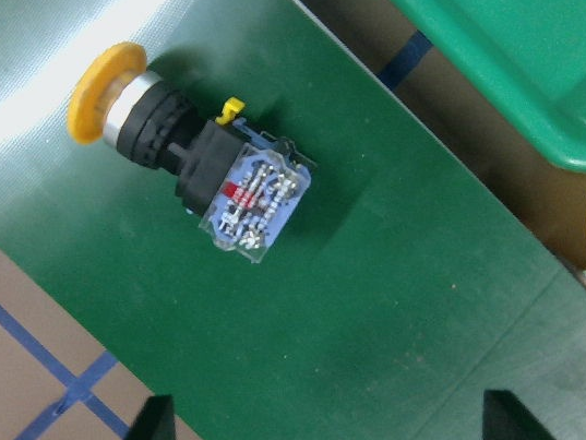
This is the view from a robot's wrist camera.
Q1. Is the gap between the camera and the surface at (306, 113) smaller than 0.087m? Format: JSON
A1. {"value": false}

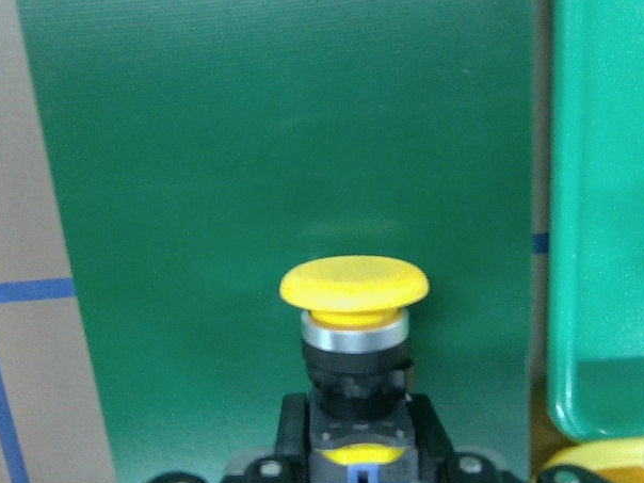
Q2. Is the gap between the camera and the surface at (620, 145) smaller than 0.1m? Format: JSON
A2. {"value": false}

